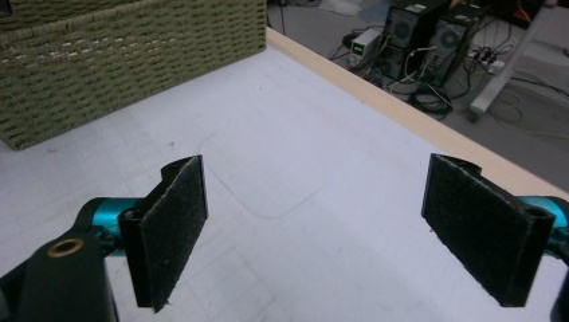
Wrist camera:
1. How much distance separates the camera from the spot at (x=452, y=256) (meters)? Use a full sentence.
The range from the camera to the spot at (x=452, y=256) is 0.262 meters.
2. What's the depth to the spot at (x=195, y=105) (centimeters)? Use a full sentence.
Looking through the camera, the spot at (x=195, y=105) is about 39.9 centimeters away.
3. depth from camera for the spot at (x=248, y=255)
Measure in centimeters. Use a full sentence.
From the viewpoint of this photo, the spot at (x=248, y=255) is 25.8 centimeters away.
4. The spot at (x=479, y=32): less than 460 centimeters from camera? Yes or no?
yes
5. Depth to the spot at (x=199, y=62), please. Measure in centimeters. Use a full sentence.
The spot at (x=199, y=62) has a depth from the camera of 43.1 centimeters.
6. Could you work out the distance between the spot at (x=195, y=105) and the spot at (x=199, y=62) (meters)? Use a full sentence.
Measured point to point, the spot at (x=195, y=105) and the spot at (x=199, y=62) are 0.077 meters apart.
